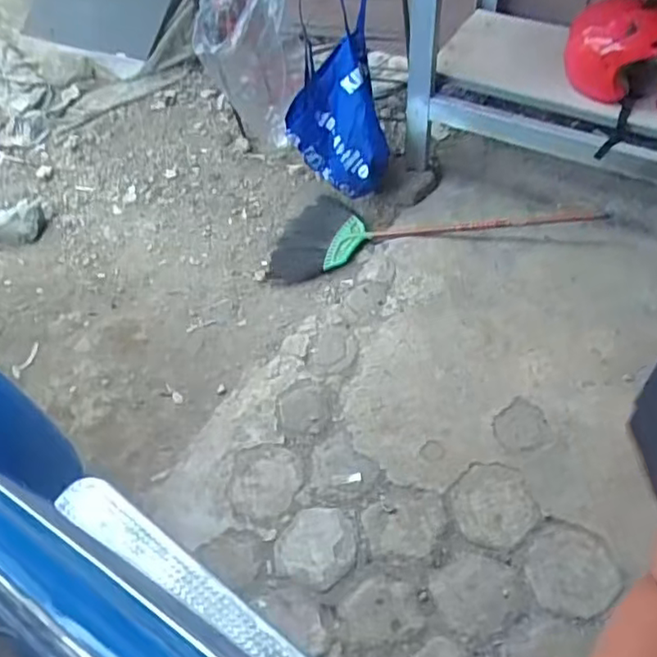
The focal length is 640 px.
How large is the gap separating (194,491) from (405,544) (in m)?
0.533

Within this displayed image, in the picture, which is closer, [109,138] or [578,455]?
[578,455]

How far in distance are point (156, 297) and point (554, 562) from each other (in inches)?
54.44

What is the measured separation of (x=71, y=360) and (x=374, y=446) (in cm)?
97.3

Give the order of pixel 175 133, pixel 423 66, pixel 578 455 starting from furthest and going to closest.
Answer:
1. pixel 175 133
2. pixel 423 66
3. pixel 578 455

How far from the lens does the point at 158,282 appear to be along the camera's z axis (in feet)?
6.909

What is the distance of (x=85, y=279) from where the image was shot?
2.157 meters

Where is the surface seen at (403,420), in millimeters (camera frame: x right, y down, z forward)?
(192, 235, 1648)

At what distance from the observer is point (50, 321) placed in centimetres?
204.6

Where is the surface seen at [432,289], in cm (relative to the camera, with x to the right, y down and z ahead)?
(29.8, -11.2, 184.5)

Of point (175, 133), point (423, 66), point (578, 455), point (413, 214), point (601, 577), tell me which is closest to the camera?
point (601, 577)

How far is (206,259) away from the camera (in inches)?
84.70

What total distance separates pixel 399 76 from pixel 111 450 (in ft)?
4.976

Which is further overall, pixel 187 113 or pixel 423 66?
pixel 187 113

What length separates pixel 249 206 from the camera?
88.49 inches

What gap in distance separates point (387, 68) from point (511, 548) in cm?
151.5

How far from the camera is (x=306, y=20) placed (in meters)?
2.063

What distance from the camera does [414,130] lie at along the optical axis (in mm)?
1930

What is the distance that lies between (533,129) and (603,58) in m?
0.370

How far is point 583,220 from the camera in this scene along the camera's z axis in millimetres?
1829

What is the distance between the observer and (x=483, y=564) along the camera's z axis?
1423 mm

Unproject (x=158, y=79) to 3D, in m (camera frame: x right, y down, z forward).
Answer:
(-0.702, -1.031, 2.640)
